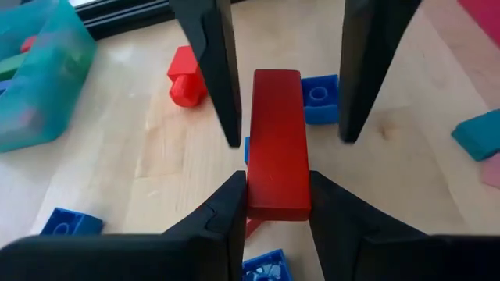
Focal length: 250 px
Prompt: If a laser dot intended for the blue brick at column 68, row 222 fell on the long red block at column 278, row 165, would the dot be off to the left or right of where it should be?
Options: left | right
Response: right

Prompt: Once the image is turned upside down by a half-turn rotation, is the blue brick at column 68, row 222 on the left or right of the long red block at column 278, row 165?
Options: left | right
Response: right

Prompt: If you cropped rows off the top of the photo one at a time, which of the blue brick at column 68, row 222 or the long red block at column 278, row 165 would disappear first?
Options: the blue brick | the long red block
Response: the long red block

